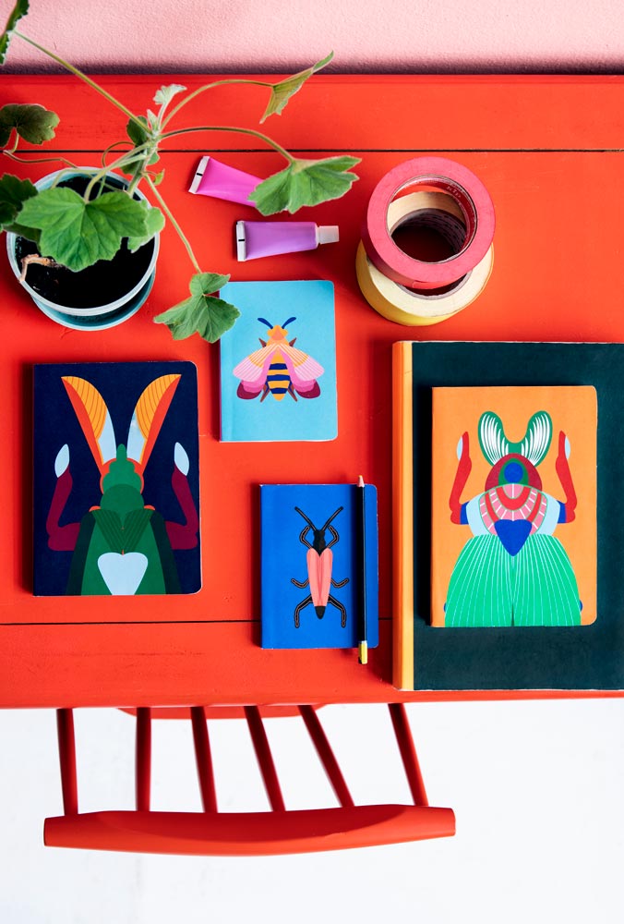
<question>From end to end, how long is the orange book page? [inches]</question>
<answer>8.2</answer>
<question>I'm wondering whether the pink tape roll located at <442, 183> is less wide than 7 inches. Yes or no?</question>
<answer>yes</answer>
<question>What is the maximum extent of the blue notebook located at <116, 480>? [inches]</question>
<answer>8.1</answer>
